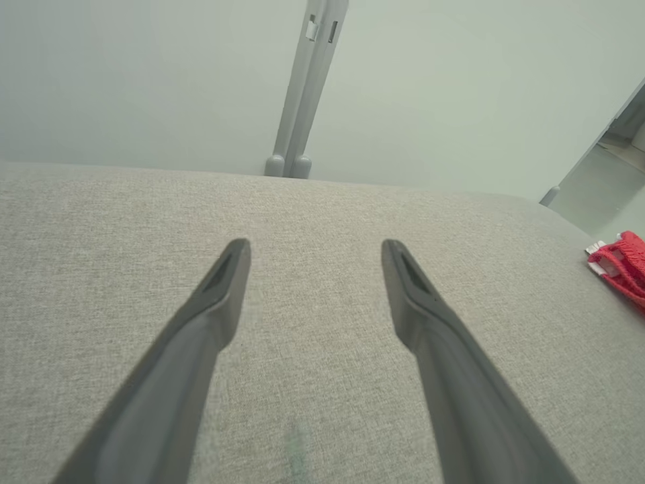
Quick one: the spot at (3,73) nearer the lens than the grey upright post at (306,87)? yep
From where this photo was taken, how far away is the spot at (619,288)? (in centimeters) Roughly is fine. Approximately 37 cm.
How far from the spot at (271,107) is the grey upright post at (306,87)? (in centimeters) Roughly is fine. About 7 cm apart.
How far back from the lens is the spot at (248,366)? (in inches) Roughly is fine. Roughly 7 in.
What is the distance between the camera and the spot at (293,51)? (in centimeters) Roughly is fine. Estimated at 52 cm.
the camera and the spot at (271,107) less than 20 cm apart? nope
